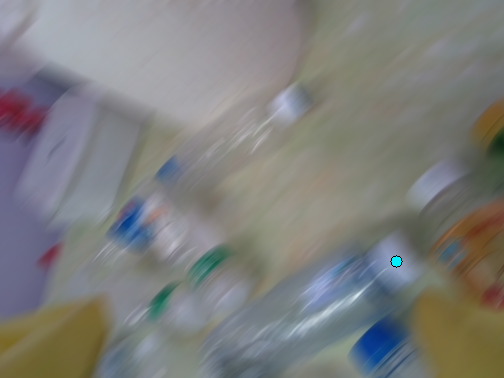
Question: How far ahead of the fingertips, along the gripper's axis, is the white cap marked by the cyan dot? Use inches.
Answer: Something like 3.3 in.

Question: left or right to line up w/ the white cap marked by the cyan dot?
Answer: Should be right.

